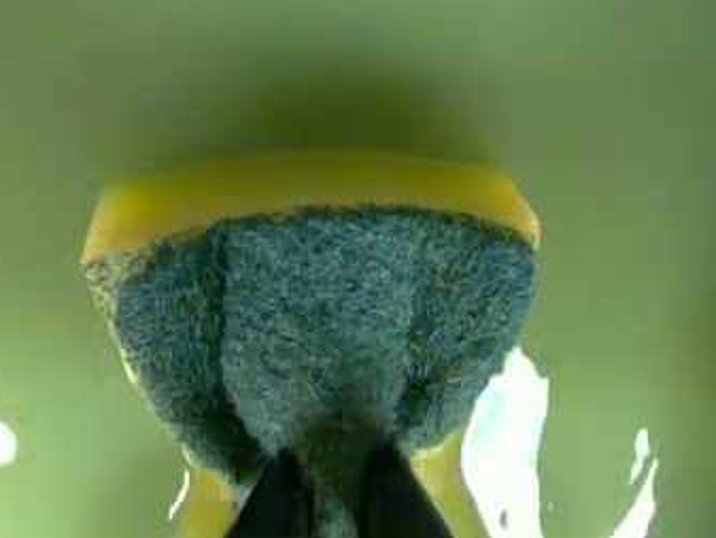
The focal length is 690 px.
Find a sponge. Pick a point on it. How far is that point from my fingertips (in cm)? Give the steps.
Where the fingertips would meet: pixel (338, 483), depth ~ 9.5 cm
Sponge: pixel (311, 279), depth ~ 8.3 cm
Ahead = object depth - fingertip depth = 8.3 - 9.5 = -1.2 cm
Right of the fingertips ~ -0.3 cm
Down from the fingertips ~ -2.9 cm
Total distance = sqrt(ahead**2 + right**2 + down**2) = sqrt((-1.2)**2 + (-0.3)**2 + (-2.9)**2) = 3.2 cm
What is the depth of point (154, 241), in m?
0.09
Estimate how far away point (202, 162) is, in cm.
9.7
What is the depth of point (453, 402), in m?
0.09
